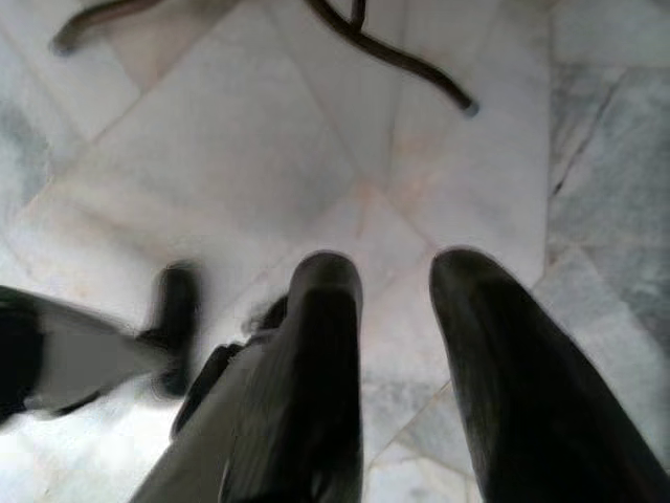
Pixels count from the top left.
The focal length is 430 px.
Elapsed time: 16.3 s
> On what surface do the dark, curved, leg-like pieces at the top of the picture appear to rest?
They appear to rest on the tiled floor.
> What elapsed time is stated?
The stated elapsed time is 16.3 seconds.
> At what distance from the camera does point (324, 137) appear? Use a full sentence.
From the viewpoint of this photo, point (324, 137) is 25.6 inches away.
> Distance of the pale marble-tiled floor @ (262, 157) from the lens? Use a full sentence.
Seen from the camera, the pale marble-tiled floor @ (262, 157) lies at a depth of 25.4 inches.
> distance from camera to point (452, 350)? Use a full sentence.
In camera coordinates, point (452, 350) has a depth of 3.4 inches.
> Depth estimate for point (13, 393), please. Use a full sentence.
The photo places point (13, 393) at a depth of 12.9 inches.
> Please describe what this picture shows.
The picture shows a somewhat blurry view of a pale marble-tiled floor, with two dark gripper fingers in the foreground, a blurred dark and grey object at the left, and dark, curved, leg-like pieces at the top.
